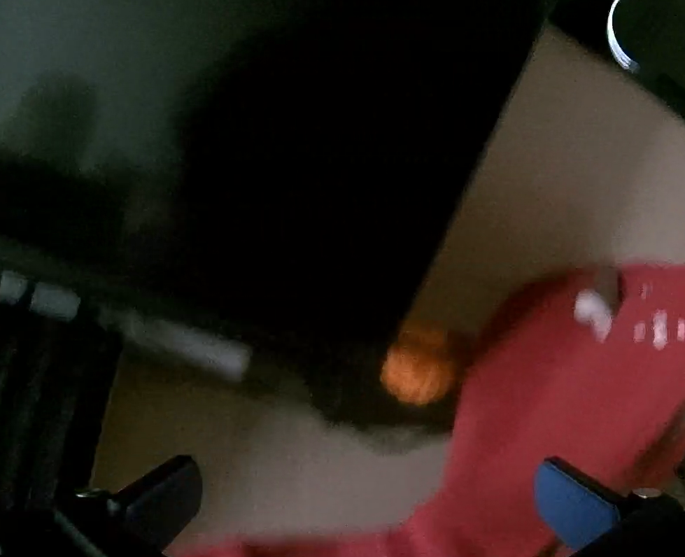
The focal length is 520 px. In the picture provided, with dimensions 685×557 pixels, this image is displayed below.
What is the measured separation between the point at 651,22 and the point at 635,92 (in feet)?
0.192

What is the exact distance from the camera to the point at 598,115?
333mm

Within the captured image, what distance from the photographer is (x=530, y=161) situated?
336mm

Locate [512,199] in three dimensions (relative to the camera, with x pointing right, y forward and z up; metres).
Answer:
(0.114, 0.337, 0.055)

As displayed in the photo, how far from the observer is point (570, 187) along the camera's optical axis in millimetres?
344

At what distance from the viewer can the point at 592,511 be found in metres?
0.096

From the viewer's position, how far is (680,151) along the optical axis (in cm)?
35.5

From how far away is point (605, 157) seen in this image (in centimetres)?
34.3

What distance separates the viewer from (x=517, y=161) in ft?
1.099

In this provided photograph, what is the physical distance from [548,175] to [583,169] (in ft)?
0.099

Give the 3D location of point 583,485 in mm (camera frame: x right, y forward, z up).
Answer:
(55, 104, -47)

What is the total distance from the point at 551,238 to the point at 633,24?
17.9 centimetres

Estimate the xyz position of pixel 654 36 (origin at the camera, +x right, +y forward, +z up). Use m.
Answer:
(0.228, 0.309, 0.190)

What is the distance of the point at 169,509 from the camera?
0.110 metres

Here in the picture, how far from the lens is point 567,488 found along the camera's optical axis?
108mm
